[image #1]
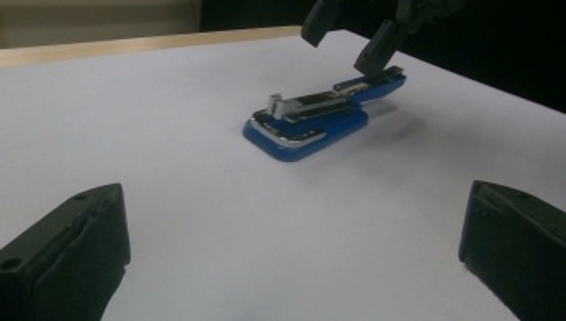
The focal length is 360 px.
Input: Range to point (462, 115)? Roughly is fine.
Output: 45 cm
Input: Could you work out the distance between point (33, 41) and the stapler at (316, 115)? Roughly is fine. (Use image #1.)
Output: 141 cm
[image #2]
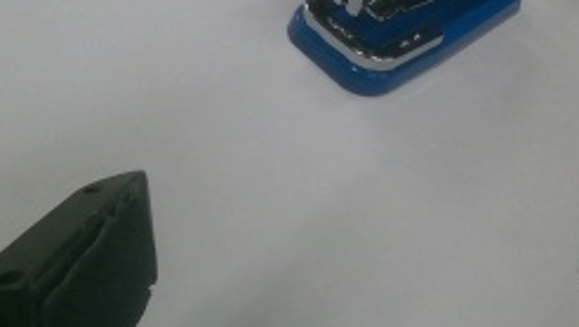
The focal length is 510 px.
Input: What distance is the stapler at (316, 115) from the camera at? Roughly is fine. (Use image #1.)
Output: 31 cm
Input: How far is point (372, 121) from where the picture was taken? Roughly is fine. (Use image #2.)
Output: 21 cm
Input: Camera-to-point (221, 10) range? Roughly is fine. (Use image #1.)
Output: 143 cm
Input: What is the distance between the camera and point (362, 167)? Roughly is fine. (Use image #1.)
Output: 30 cm
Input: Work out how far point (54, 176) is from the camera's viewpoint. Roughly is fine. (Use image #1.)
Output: 21 cm
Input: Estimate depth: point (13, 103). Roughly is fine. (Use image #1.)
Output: 26 cm
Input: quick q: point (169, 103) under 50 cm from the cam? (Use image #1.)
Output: Yes
